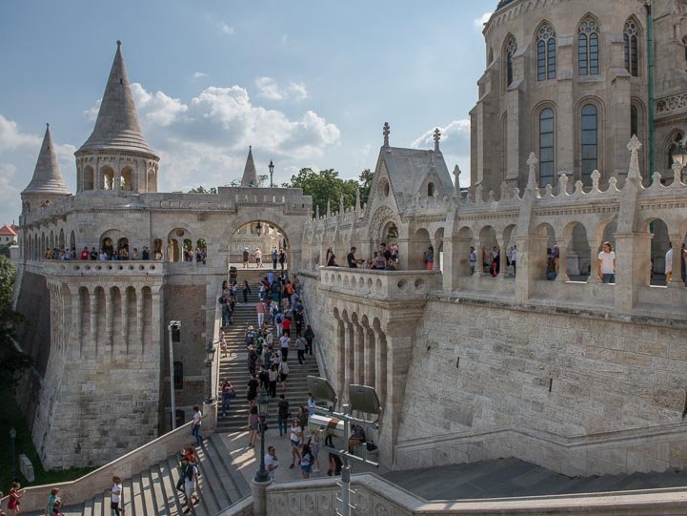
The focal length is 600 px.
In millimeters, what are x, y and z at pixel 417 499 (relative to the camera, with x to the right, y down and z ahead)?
(1426, 4621, 11401)

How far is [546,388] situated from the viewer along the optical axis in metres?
13.5

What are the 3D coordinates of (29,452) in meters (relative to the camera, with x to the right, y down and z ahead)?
(-15.80, 9.77, 30.32)

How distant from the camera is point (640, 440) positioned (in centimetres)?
1116

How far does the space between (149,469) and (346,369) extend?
8602 mm

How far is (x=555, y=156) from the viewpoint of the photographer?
77.5 feet

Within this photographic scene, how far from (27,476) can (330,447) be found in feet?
55.5

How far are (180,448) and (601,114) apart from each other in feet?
68.9

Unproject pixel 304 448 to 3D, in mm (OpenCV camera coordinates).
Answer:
(-1153, 5638, 17670)

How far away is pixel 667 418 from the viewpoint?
11.0 meters

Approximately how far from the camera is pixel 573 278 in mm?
18039

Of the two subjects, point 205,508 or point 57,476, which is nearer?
point 205,508

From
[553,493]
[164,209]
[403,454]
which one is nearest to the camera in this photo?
[553,493]

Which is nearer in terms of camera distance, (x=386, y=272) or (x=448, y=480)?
(x=448, y=480)

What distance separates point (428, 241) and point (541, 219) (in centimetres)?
590

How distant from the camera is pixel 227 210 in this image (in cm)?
3597

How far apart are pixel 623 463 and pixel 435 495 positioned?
146 inches

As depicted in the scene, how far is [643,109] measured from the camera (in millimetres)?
23511

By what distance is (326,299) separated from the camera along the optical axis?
26.3 meters

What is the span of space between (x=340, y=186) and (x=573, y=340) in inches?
1887

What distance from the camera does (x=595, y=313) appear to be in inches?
496

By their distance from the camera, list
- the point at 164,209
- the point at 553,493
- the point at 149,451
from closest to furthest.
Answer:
the point at 553,493 → the point at 149,451 → the point at 164,209

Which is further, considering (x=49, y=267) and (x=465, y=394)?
(x=49, y=267)
